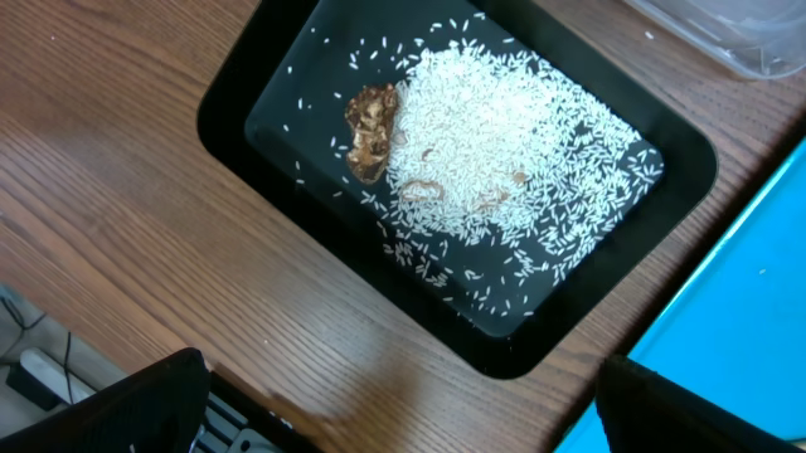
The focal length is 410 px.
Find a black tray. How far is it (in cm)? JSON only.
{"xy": [222, 120], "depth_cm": 27.7}
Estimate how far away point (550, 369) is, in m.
0.29
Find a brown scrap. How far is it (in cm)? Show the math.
Location: (369, 130)
Endpoints: (359, 177), (375, 85)
Apparent size = sqrt((375 - 359)^2 + (177 - 85)^2) = 93 px
Physical size: about 5.9 cm
Depth = focal length * physical size / apparent size = 410 * 5.9 / 93 = 26.0 cm
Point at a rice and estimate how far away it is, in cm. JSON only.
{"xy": [505, 150], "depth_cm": 26.6}
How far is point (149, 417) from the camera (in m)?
0.07
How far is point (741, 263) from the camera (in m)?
0.25
